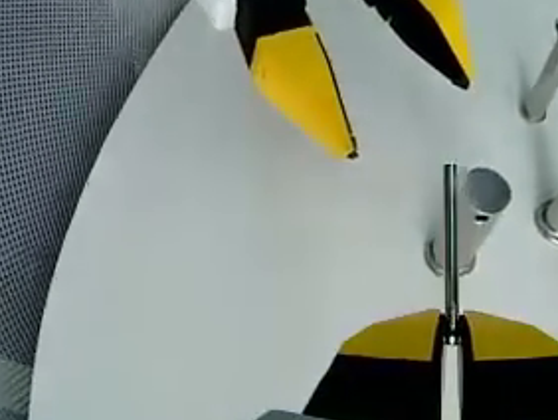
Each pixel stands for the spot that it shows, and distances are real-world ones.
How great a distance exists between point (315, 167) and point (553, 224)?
0.13m

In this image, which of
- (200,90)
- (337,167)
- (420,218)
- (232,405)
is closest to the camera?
(232,405)

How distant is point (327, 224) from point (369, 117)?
0.07m

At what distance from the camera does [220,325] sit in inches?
7.49

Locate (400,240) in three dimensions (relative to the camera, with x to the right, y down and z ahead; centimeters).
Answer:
(5.8, 1.5, 19.8)

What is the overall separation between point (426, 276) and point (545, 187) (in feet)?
0.29

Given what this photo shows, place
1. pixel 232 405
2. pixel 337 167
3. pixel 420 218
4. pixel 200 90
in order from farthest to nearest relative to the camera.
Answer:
pixel 200 90 → pixel 337 167 → pixel 420 218 → pixel 232 405

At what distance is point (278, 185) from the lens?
0.22 metres

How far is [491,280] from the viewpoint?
180 millimetres

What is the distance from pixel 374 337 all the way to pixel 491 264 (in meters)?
0.12

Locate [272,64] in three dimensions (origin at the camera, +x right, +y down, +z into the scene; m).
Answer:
(-0.004, -0.046, 0.131)

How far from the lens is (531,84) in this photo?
0.23m

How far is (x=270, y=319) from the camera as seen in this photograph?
0.19 m

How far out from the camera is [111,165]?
241 mm

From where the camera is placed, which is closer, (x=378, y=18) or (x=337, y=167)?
(x=337, y=167)

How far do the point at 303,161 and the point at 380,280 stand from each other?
77 mm

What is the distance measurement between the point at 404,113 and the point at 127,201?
0.17 m

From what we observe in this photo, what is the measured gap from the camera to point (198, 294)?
0.653 feet

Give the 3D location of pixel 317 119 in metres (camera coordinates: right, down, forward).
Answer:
(0.012, -0.029, 0.133)

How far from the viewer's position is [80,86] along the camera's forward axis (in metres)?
0.27

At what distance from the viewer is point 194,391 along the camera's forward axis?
0.18 m

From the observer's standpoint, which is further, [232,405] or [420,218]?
[420,218]

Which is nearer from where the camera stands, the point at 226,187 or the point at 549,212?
the point at 549,212
